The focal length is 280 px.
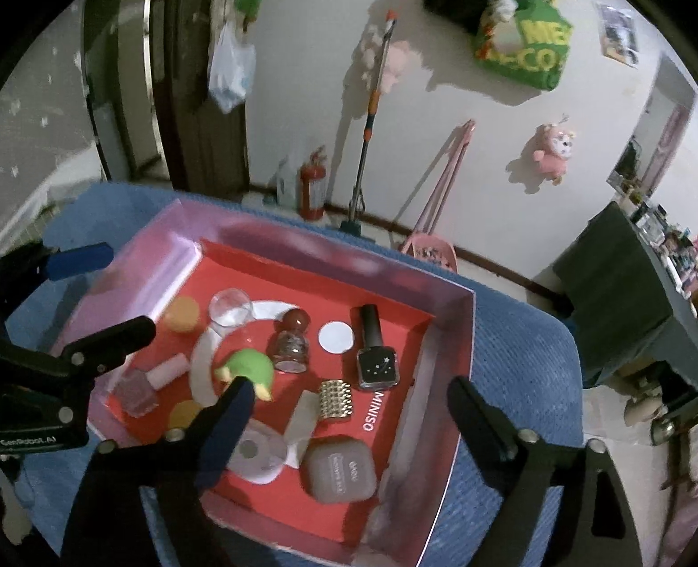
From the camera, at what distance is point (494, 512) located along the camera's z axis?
0.15m

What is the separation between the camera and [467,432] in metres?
0.08

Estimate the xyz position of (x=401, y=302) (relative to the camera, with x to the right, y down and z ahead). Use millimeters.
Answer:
(47, 17, 244)

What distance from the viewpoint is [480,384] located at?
0.779ft

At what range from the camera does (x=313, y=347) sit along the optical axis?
241 mm

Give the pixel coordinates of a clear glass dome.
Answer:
(230,306)

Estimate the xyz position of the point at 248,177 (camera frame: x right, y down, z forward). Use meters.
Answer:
(-0.601, -0.647, 1.483)

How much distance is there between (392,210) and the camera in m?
1.37

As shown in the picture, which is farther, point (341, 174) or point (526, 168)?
point (341, 174)

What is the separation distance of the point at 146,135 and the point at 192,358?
8.153ft

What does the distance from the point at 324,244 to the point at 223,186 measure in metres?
1.05

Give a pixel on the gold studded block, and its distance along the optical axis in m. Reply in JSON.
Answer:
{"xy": [335, 400], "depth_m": 0.190}

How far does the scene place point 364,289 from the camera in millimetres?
252

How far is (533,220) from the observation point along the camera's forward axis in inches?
42.67

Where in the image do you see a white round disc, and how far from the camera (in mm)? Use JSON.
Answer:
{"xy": [336, 338], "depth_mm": 247}

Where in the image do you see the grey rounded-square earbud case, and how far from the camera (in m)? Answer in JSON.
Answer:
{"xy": [341, 473], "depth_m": 0.158}

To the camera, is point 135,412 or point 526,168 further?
point 526,168

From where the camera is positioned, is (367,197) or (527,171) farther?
(367,197)

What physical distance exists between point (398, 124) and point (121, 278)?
1.15 metres

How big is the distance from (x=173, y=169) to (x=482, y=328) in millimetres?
818

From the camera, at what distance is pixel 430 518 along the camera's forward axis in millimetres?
109
